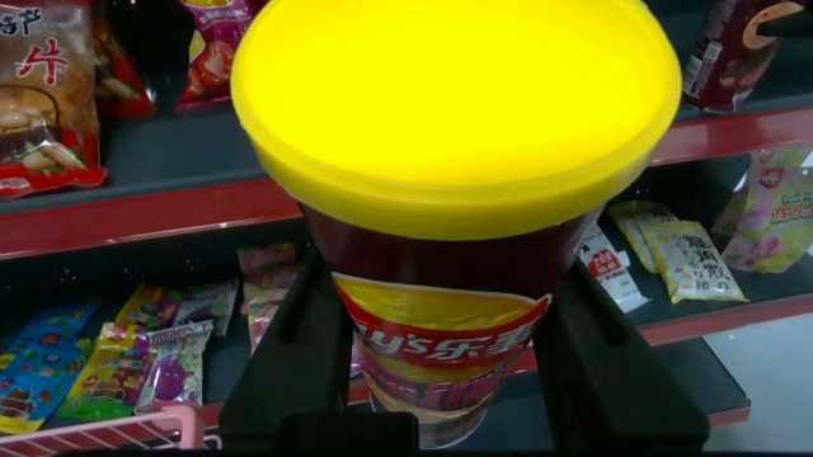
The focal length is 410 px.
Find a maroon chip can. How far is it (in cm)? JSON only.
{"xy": [734, 52], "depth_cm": 39.1}
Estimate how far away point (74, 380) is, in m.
0.685
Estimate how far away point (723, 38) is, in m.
0.390
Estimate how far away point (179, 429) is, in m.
0.414
